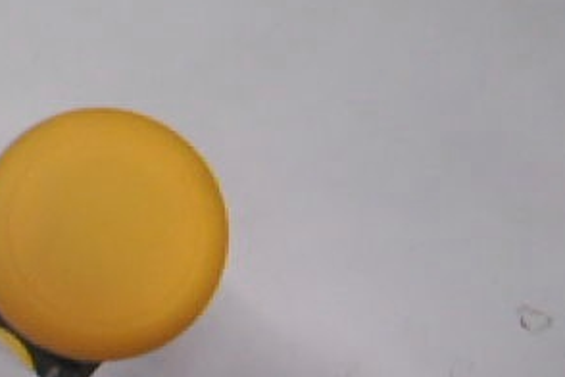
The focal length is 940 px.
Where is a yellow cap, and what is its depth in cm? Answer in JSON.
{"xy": [102, 222], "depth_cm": 14.2}
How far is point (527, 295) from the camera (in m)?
0.236
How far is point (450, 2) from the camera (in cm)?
24.8
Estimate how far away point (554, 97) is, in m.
0.249
